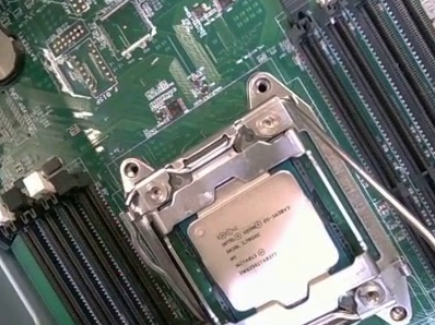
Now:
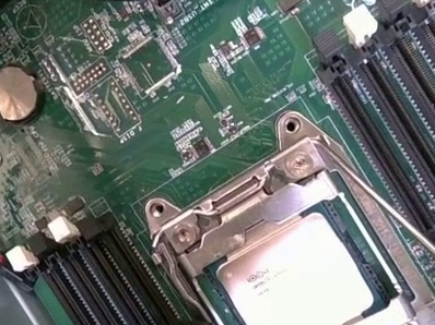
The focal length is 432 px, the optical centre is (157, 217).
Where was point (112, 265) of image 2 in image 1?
[87, 224]
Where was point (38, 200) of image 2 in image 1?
[17, 160]
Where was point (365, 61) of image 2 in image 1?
[332, 21]
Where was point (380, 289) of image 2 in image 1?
[347, 247]
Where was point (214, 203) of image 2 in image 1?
[185, 161]
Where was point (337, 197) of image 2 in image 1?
[304, 155]
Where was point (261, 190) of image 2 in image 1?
[231, 148]
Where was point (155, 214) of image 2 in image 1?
[130, 174]
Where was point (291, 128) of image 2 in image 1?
[262, 89]
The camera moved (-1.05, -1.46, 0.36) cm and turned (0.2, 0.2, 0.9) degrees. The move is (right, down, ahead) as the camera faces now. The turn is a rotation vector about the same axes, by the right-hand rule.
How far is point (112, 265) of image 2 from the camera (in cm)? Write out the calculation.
Same point in image 1: (87, 224)
Lens distortion: small
Without the rotation = (87, 224) rotated by (-0.2, -0.2, -0.9) degrees = (86, 227)
Parallax in y = 227 - 265 = -38 px
Pixels from centre = 227 - 217 = 10 px
Depth = (focal length * move down - pixels from centre * move ahead) / parallax = (432 * (-1.46) - 10 * 0.36) / (-38) = (-630.72 - 3.6) / (-38) = -634.32 / (-38) = 16.7 cm
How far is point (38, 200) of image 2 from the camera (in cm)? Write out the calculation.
Same point in image 1: (17, 160)
Lens distortion: small
Without the rotation = (17, 160) rotated by (-0.2, -0.2, -0.9) degrees = (15, 164)
Parallax in y = 164 - 200 = -36 px
Pixels from centre = 164 - 217 = -53 px
Depth = (focal length * move down - pixels from centre * move ahead) / parallax = (432 * (-1.46) - (-53) * 0.36) / (-36) = (-630.72 - (-19.08)) / (-36) = -611.64 / (-36) = 17.0 cm
